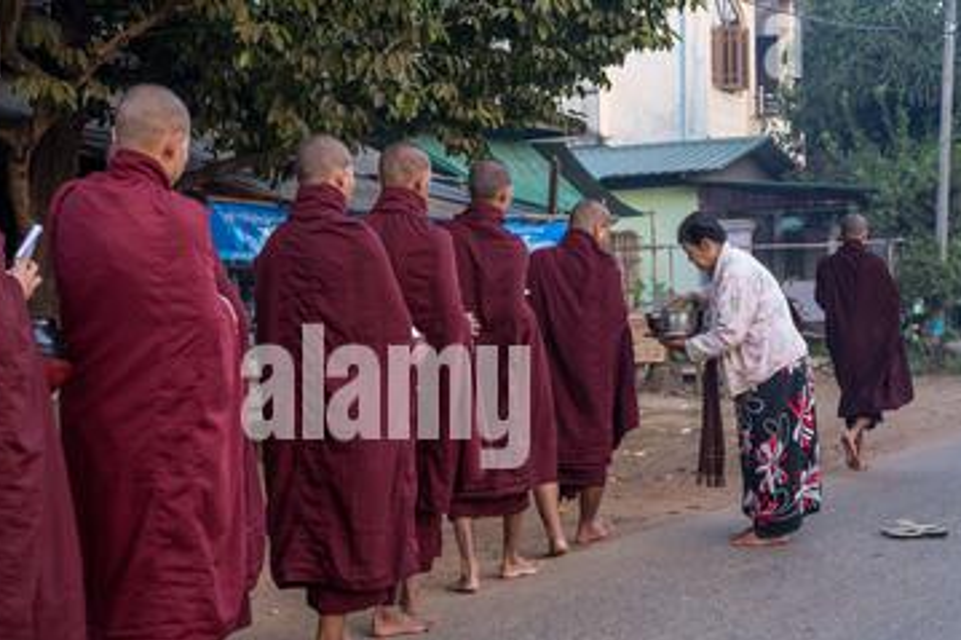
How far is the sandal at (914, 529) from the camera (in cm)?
765.6
